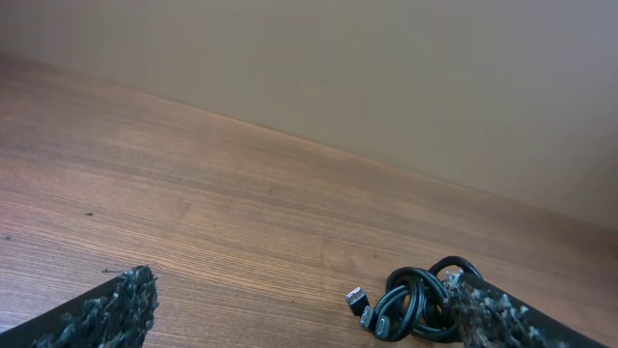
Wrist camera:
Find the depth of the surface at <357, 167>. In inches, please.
It's about 23.2 in away.
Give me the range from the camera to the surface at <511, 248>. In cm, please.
It's roughly 51.2 cm from the lens.
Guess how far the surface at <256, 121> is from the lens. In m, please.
Roughly 0.618 m.
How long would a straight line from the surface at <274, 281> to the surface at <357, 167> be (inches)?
About 13.0 in apart.
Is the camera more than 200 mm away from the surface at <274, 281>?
Yep
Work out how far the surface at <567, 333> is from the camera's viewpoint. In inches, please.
Looks like 2.4 in.
